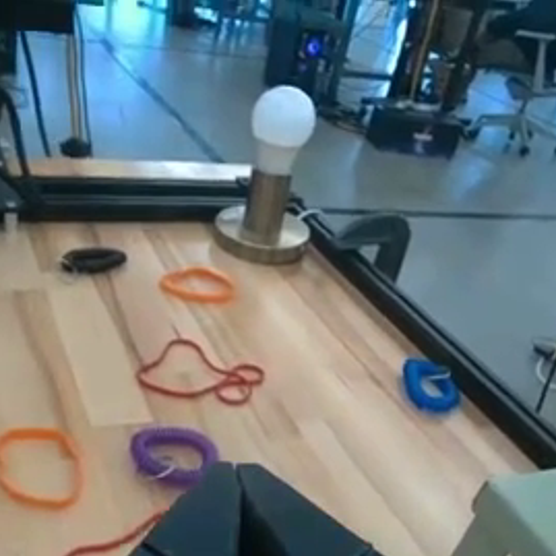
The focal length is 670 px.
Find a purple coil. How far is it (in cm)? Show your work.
Position in the image: (151, 439)
Edges: (133, 457), (218, 457)
Apparent size = 218 − 133 = 85 px
Physical size ≈ 5.2 cm
Depth = focal length × physical size / apparent size = 670 × 5.2 / 85 = 41.0 cm
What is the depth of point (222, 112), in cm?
387.3
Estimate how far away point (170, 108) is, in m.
3.779
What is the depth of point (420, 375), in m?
0.516
